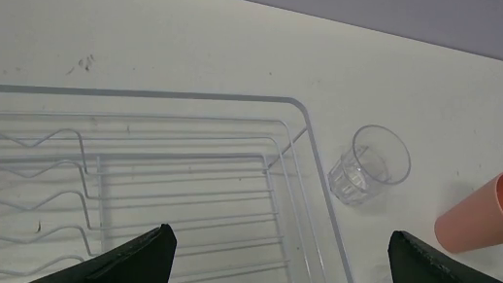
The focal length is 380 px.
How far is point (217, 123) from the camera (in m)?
0.50
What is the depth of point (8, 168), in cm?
38.8
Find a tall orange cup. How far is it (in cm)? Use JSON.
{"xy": [464, 226], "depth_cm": 51.3}
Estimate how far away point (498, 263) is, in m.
0.59
